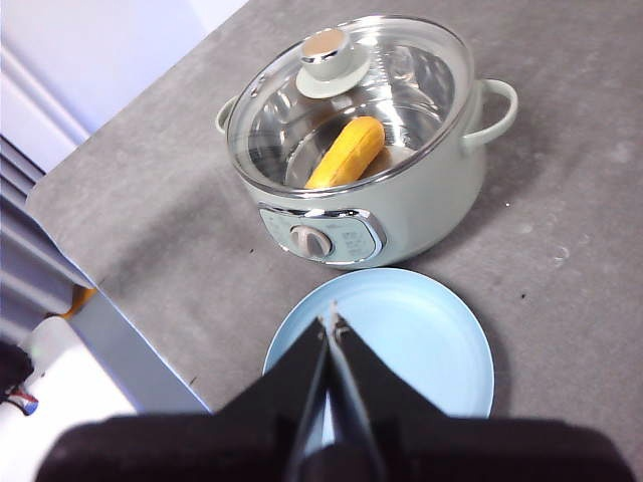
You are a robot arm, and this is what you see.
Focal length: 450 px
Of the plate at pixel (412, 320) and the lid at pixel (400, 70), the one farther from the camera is the lid.
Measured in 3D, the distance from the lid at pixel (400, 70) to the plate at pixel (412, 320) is 26.4 cm.
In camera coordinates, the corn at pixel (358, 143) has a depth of 46.2 cm.
